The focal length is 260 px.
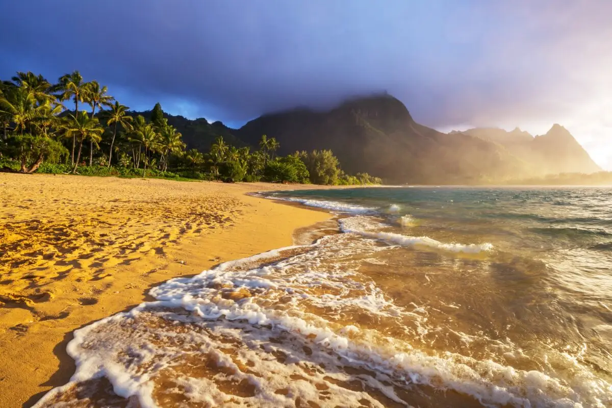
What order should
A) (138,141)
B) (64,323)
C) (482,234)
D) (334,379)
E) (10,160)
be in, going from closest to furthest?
(334,379)
(64,323)
(482,234)
(10,160)
(138,141)

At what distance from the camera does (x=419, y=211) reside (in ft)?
61.2

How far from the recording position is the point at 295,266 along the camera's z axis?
610 cm

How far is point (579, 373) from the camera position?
2.89 metres

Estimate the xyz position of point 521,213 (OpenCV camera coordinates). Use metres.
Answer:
(14.32, 0.63, 17.28)

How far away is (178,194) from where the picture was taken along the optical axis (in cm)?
2127

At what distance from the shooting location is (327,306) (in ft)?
13.9

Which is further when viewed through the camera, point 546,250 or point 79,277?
point 546,250

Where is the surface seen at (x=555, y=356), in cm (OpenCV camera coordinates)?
(305, 187, 319)

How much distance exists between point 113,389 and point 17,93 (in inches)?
1993

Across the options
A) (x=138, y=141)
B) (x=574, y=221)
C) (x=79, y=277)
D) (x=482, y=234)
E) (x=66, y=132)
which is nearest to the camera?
(x=79, y=277)

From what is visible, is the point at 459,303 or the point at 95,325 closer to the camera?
the point at 95,325

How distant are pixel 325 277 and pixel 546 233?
36.5 feet

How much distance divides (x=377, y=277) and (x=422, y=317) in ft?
5.38

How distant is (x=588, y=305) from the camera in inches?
180

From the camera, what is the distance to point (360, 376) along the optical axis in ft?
9.14

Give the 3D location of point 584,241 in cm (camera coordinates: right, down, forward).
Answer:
(1015, 137, 951)

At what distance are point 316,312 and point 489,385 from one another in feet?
7.15

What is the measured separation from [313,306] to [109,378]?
262 centimetres

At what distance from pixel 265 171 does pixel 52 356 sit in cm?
7486

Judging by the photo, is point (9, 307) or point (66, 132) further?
point (66, 132)

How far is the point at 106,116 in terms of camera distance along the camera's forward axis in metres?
48.3

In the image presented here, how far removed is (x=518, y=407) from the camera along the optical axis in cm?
247
